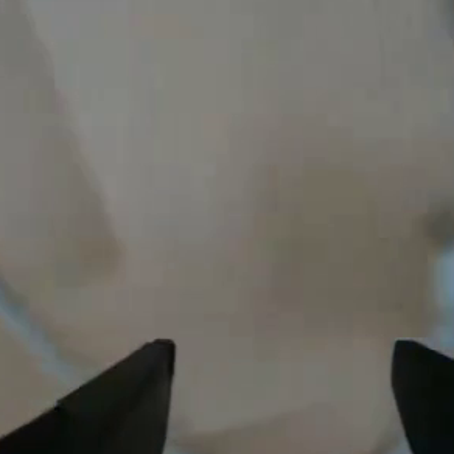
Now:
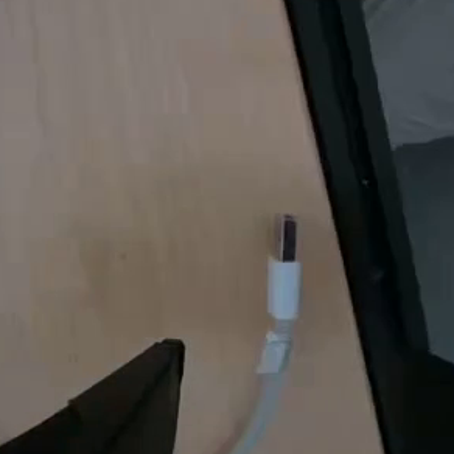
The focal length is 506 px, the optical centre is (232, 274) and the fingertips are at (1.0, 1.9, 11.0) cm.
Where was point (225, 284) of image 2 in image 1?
[389, 282]
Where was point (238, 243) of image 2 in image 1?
[402, 241]
